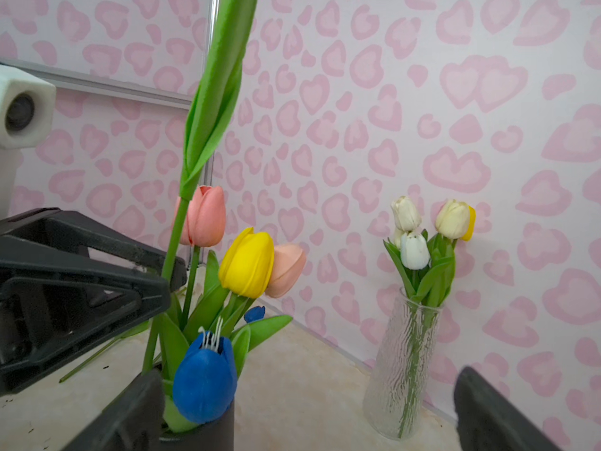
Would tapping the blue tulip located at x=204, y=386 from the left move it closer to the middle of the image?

yes

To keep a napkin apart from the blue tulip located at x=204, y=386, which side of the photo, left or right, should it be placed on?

right

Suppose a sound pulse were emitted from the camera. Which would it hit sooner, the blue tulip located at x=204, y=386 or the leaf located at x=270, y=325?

the blue tulip

